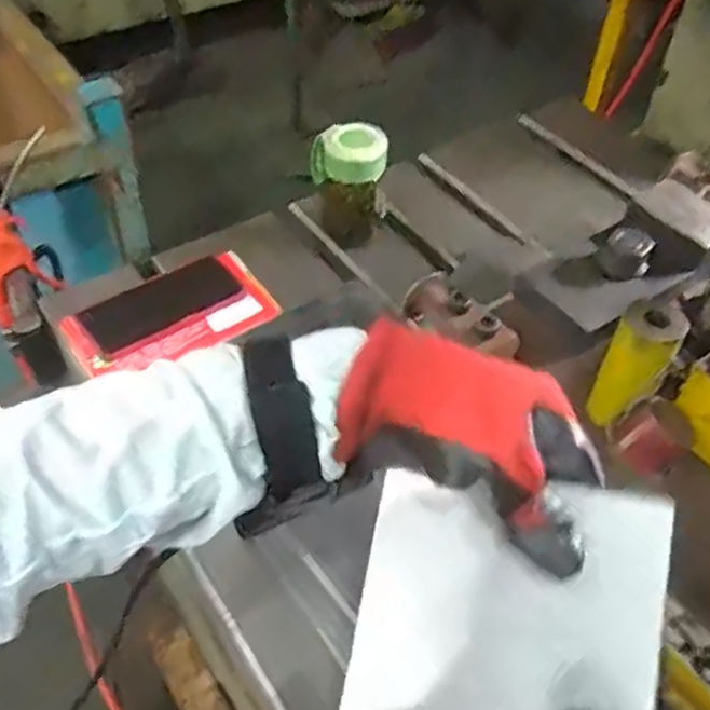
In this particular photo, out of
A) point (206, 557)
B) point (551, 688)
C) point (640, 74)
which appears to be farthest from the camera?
point (640, 74)

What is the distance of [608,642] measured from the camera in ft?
0.981

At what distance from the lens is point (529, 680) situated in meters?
0.305

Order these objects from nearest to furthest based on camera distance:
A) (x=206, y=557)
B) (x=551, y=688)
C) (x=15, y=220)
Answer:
1. (x=551, y=688)
2. (x=206, y=557)
3. (x=15, y=220)

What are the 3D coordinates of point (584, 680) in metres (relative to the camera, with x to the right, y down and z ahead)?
(0.090, 0.128, 0.299)

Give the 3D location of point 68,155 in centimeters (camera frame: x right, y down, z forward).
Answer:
(-37.6, -26.1, 99.6)

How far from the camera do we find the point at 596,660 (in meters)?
0.299

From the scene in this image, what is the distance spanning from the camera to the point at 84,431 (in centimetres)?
29.5

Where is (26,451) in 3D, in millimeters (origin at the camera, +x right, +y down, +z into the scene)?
(-125, 37, 288)

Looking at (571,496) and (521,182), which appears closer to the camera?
(571,496)

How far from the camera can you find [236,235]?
0.923 meters

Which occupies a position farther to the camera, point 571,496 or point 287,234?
point 287,234

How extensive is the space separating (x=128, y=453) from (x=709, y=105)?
935mm

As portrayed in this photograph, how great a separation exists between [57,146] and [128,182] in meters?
0.113

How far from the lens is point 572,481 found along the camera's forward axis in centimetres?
31.6

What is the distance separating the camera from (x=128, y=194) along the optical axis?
3.569ft

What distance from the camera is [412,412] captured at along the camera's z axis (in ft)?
0.984

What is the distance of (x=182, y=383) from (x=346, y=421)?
6.8 centimetres

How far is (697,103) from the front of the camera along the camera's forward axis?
976 millimetres

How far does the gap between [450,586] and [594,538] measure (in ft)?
0.206

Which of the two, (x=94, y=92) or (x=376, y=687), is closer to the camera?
(x=376, y=687)

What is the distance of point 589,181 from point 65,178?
712 mm

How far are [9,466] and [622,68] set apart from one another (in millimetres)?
1186
